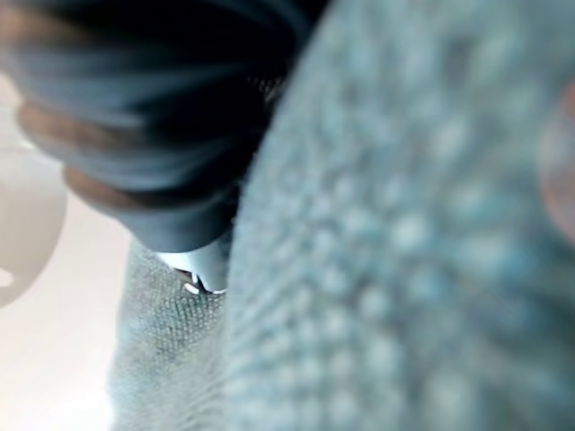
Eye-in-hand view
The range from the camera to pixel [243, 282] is 7.0 cm.
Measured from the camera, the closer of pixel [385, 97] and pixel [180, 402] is pixel [385, 97].
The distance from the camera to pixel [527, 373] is 3.0 cm.
